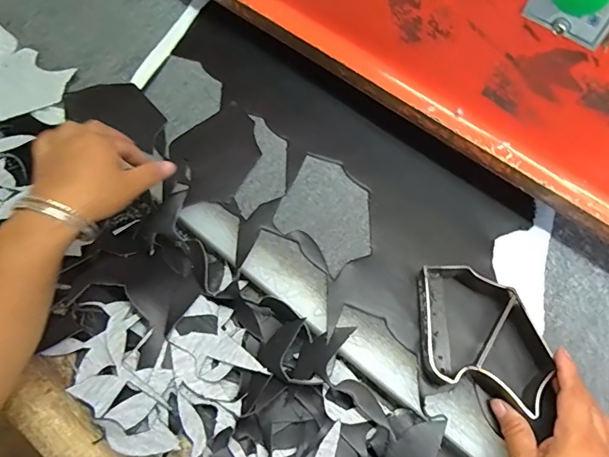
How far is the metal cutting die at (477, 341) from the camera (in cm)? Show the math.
Opposite edges: (424, 266), (537, 418)
Actual size ≈ 18.0 cm
Size in the image = sqrt((537 - 424)^2 + (418 - 266)^2) = 189 px
Focal length ≈ 440 px
Distance = focal length * actual size / size in the image = 440 * 18.0 / 189 = 41.9 cm
